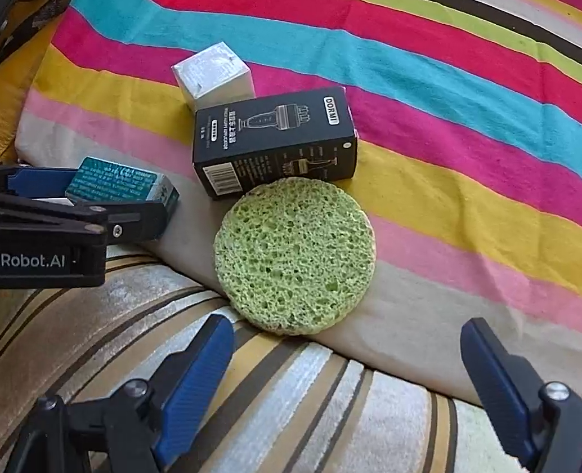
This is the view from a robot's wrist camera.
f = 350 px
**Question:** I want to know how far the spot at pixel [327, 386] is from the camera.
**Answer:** Roughly 5.1 in.

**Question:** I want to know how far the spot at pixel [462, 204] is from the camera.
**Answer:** Roughly 7.0 in.

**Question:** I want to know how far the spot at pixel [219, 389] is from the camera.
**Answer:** Roughly 4.6 in.

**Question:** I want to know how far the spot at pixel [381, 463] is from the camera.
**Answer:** Roughly 3.9 in.

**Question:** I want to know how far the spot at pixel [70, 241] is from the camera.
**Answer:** Roughly 4.0 in.

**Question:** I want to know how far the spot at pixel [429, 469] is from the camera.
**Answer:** Roughly 3.8 in.

